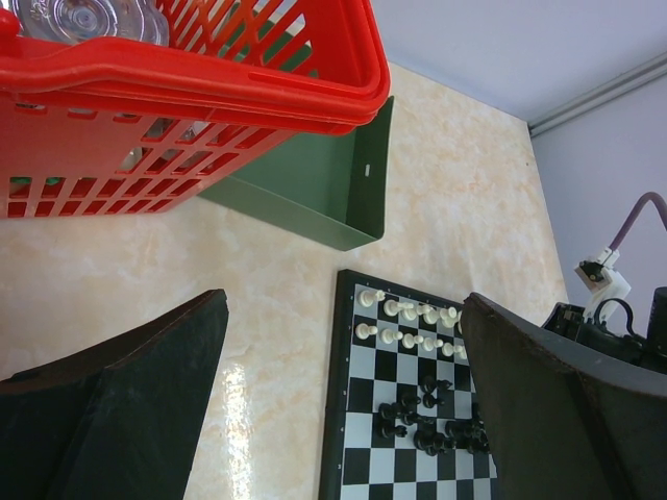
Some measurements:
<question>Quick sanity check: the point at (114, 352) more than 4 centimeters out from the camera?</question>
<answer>Yes</answer>
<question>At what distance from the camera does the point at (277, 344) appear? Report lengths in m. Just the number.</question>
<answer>0.38</answer>
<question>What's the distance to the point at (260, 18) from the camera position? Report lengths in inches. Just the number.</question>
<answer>9</answer>
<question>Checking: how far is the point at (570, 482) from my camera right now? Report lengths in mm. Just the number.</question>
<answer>78</answer>
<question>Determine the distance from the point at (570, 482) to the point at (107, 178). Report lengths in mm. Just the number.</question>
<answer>246</answer>
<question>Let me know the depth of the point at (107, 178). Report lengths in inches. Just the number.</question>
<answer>9</answer>
